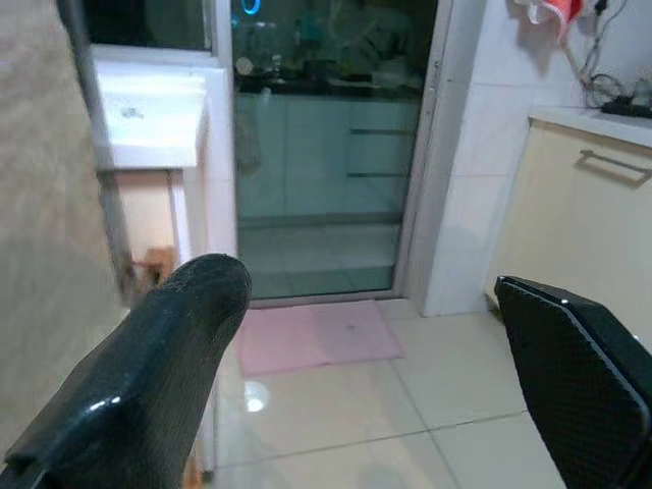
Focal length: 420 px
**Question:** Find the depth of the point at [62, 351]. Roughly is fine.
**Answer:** 24 centimetres

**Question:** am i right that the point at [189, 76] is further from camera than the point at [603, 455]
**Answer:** yes

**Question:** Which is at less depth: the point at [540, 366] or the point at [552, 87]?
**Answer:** the point at [540, 366]

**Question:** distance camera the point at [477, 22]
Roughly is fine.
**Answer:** 111 centimetres

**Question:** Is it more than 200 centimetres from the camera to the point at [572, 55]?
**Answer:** no

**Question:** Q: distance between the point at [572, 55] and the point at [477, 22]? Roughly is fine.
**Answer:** 28 centimetres

